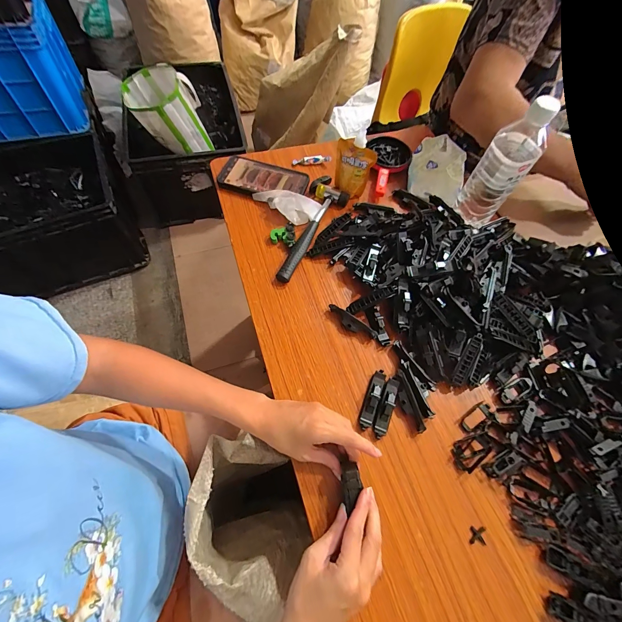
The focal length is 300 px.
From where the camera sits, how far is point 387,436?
385 millimetres

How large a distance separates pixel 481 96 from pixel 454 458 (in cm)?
56.2

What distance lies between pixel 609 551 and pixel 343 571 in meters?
0.313

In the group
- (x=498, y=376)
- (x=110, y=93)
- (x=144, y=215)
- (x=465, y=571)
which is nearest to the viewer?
(x=465, y=571)

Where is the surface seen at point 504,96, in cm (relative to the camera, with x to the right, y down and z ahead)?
(31.2, -34.6, 48.3)

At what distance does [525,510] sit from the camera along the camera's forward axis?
358 mm

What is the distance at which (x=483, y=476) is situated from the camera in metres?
0.372

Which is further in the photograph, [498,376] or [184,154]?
[184,154]

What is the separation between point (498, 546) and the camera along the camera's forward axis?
1.115 ft

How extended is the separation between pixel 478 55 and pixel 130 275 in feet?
4.199

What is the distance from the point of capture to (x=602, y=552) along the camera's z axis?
33.3 centimetres

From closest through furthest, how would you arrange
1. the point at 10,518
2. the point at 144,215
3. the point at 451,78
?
the point at 10,518, the point at 451,78, the point at 144,215

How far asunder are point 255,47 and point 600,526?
2.026m

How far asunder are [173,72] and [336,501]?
1.251m

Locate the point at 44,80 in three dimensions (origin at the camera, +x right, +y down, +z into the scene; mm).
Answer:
(-890, -769, 999)

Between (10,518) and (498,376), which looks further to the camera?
(498,376)

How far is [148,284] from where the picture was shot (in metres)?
1.199

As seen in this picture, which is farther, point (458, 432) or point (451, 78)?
point (451, 78)

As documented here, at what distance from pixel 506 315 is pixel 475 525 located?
0.276 m

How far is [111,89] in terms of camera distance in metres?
1.487

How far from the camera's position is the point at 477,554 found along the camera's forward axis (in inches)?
13.19

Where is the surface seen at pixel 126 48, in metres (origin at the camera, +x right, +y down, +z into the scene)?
(-0.951, -1.354, 1.543)

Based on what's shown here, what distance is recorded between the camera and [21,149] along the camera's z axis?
3.672 ft
